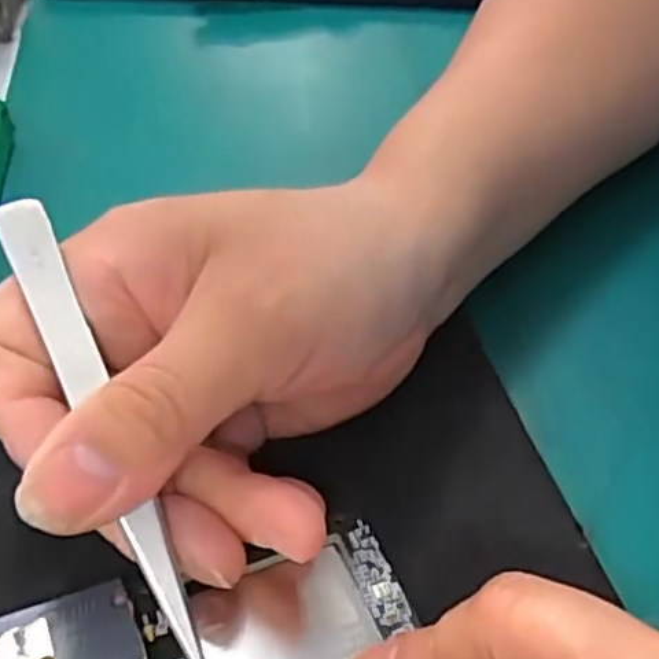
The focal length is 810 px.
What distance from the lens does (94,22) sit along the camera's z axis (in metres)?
0.407

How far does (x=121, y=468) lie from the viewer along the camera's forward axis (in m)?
0.163

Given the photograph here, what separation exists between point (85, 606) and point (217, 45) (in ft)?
0.986

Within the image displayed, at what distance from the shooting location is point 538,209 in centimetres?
26.5

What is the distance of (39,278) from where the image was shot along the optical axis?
0.601 ft

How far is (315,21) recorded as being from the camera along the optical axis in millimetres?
414

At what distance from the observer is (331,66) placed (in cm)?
41.8

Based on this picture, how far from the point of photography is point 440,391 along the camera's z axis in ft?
0.787

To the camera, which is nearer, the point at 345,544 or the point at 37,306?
the point at 37,306

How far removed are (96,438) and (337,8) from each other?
31.4cm

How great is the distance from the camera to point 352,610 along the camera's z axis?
19.2 cm

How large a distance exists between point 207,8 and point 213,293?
0.905ft

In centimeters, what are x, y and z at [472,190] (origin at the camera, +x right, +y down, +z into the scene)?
(4.0, -3.9, 22.3)

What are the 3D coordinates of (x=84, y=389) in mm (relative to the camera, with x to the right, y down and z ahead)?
(-52, 13, 180)

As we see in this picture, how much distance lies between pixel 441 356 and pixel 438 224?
0.050 metres

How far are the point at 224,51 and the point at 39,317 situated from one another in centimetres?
26.6

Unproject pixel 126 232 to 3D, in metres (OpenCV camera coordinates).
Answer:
(-0.045, -0.022, 0.187)

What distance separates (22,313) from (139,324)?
24 millimetres

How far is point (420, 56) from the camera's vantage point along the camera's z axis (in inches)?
16.42
